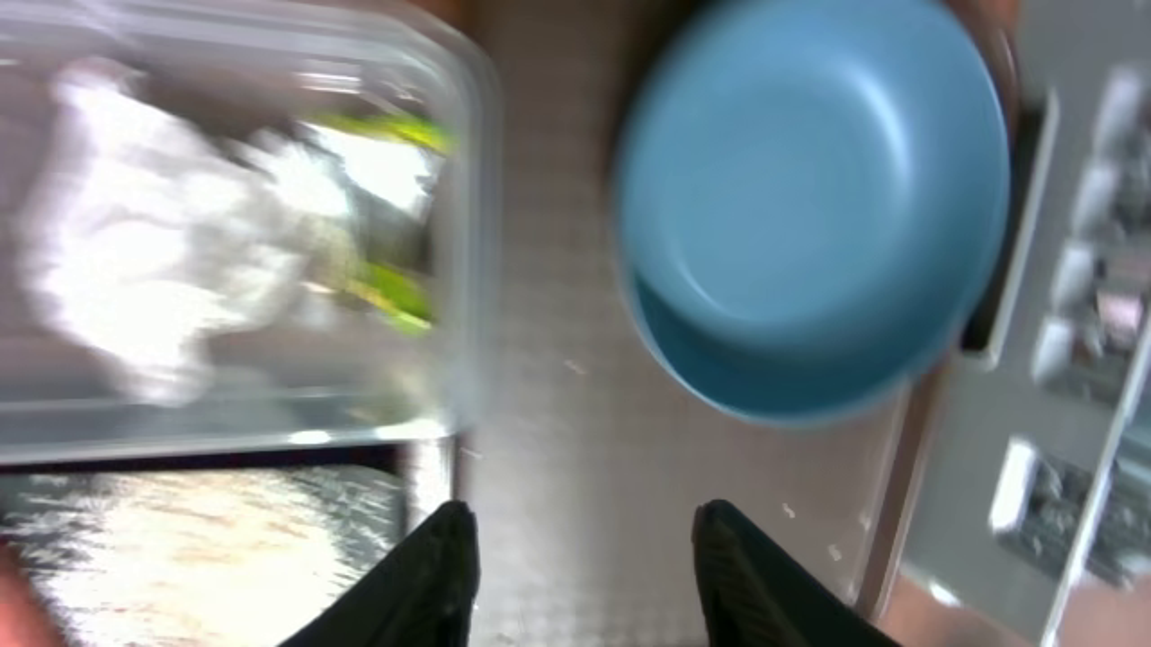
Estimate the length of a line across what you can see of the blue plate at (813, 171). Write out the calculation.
Real size ~ 19.4 cm
Edges: (619, 211), (1006, 211)
Size in pixels = 1006 - 619 = 387 px
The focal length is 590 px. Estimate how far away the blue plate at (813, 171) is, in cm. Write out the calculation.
Distance = focal length * real size / size in pixels = 590 * 19.4 / 387 = 29.6 cm
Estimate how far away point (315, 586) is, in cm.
30.4
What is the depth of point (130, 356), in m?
0.19
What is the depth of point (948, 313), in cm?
30.2
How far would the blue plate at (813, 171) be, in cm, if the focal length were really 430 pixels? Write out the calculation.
Distance = focal length * real size / size in pixels = 430 * 19.4 / 387 = 21.6 cm
